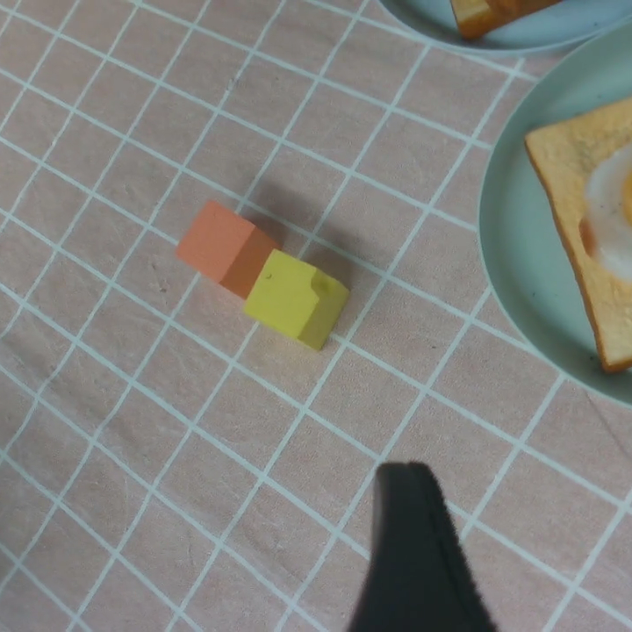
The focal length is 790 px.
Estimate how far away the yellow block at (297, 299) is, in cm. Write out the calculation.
Actual span: about 4.6 cm
Endpoints: (257, 279), (337, 319)
Span in the image = sqrt((337 - 257)^2 + (319 - 279)^2) = 89 px
Distance from the camera = focal length * actual span / span in the image = 790 * 4.6 / 89 = 40.8 cm
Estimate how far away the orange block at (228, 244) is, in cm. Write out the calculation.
Actual span: about 3.5 cm
Endpoints: (208, 277), (245, 219)
Span in the image = sqrt((245 - 208)^2 + (277 - 219)^2) = 69 px
Distance from the camera = focal length * actual span / span in the image = 790 * 3.5 / 69 = 40.1 cm
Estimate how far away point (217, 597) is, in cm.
40.2
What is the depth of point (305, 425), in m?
0.404
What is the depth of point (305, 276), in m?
0.385
